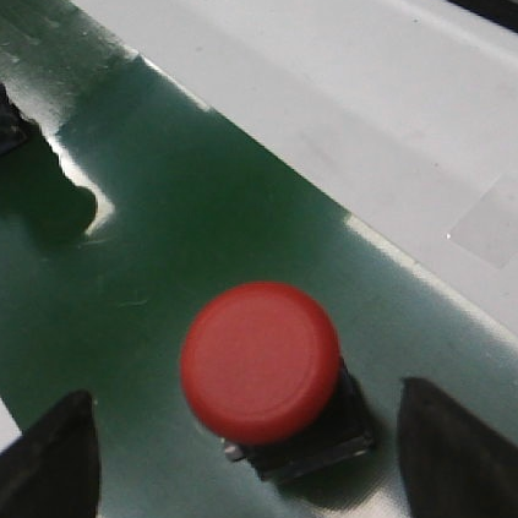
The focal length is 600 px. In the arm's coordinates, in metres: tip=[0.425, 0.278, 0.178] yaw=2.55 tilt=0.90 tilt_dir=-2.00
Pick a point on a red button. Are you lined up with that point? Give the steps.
Red button: pixel (260, 363)
Spot straight below the gripper: (314, 504)
Error right in the image ≈ -0.003 m
Error up in the image ≈ 0.023 m
Image right, in the arm's axes = (cos(yaw), sin(yaw)) = (cos(2.55), sin(2.55)) = (-0.830, 0.558)
Image up, in the arm's axes = (-sin(yaw), cos(yaw)) = (-0.558, -0.830)
Move = error right * image right + error up * image up = -0.003 * (-0.830, 0.558) + 0.023 * (-0.558, -0.830) = (-0.010, -0.021) m
Target = tip + move = (0.425, 0.278) + (-0.010, -0.021) = (0.415, 0.257) m
Length of the move = sqrt((-0.010)^2 + (-0.021)^2) = 0.023 m
Lined up (within 0.02 m)? 0.023 >= 0.02, so no
